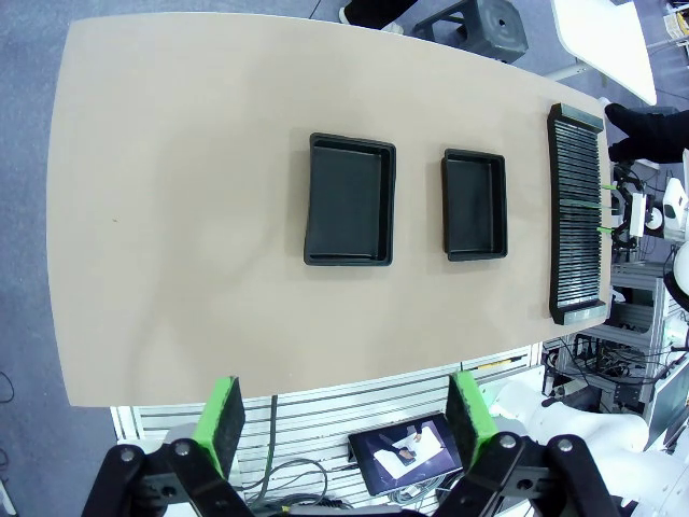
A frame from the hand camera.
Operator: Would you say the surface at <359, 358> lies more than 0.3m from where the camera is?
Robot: Yes.
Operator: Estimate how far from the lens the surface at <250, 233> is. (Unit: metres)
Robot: ~0.543m.
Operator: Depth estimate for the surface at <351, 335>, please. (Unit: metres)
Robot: ~0.612m.
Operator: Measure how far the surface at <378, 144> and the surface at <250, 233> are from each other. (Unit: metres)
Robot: ~0.233m.
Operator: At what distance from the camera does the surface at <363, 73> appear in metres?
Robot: ~0.581m.
